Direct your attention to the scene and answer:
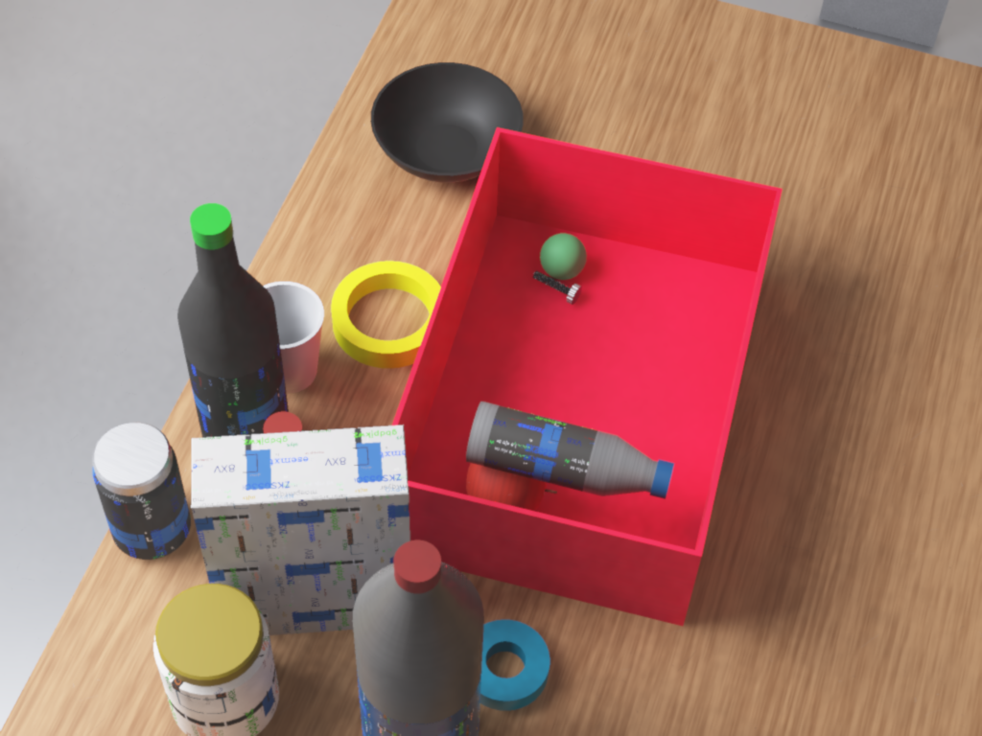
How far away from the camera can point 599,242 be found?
64.55 inches

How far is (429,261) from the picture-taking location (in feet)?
5.334

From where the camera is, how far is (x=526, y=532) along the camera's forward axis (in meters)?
1.359

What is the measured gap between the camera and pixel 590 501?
148.0 cm

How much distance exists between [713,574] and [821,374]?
0.233 metres

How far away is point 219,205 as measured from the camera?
1269mm

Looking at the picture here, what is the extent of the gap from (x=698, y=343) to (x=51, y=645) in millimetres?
622

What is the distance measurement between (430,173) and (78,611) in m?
0.517

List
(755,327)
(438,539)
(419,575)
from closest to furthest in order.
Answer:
(419,575) → (438,539) → (755,327)

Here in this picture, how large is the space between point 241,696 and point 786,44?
91.7 centimetres

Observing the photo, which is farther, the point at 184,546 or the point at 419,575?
the point at 184,546

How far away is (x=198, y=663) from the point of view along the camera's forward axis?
125.5 cm

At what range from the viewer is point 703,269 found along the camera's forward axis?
1.625 metres

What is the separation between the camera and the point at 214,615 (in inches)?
50.29

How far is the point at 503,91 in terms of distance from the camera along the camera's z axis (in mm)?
1695

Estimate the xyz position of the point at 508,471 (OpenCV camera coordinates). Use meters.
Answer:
(0.014, 0.082, 1.389)

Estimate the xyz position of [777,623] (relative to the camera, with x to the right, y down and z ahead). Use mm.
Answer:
(234, 209, 1422)

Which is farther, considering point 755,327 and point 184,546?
point 755,327

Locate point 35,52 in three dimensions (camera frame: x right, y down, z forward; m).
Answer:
(-0.774, -0.538, 2.954)

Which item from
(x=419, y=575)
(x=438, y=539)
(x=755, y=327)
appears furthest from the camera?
(x=755, y=327)

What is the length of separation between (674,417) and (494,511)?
0.830 feet

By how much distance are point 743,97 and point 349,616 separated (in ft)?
2.303
